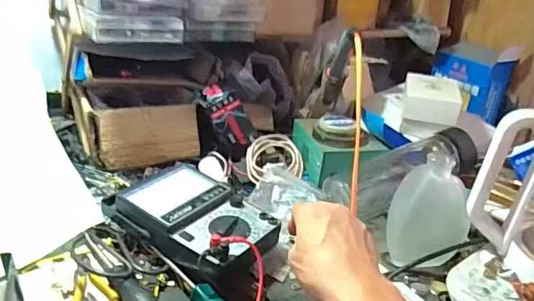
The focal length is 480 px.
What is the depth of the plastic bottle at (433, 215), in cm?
56.6
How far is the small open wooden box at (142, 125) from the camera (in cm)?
73.8
